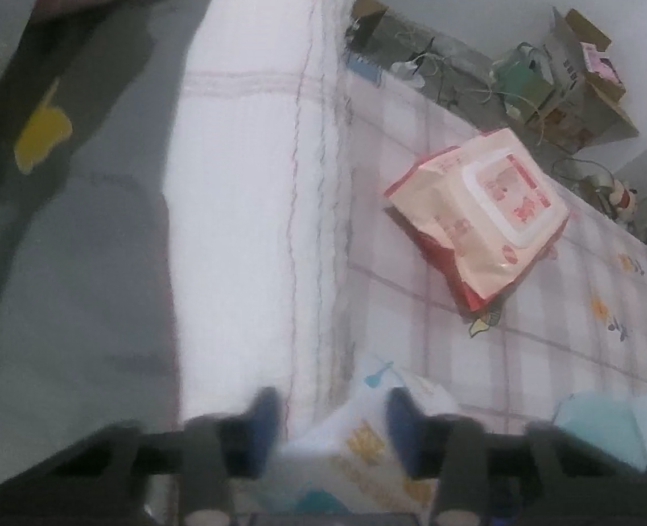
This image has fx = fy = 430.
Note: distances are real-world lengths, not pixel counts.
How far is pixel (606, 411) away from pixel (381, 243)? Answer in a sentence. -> Between pixel (606, 411) and pixel (381, 243), the distance is 23.7 centimetres.
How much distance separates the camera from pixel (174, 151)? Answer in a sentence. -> From the lens, pixel (174, 151) is about 22.1 centimetres away.
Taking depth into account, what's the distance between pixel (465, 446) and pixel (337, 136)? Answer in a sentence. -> The distance separating pixel (465, 446) and pixel (337, 136) is roughly 20.6 centimetres.
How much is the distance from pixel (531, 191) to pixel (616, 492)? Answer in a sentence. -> Going straight from pixel (531, 191) to pixel (616, 492) covers 32.9 centimetres.
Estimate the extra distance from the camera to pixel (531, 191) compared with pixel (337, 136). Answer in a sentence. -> The range offset of pixel (531, 191) beyond pixel (337, 136) is 8.7 centimetres.
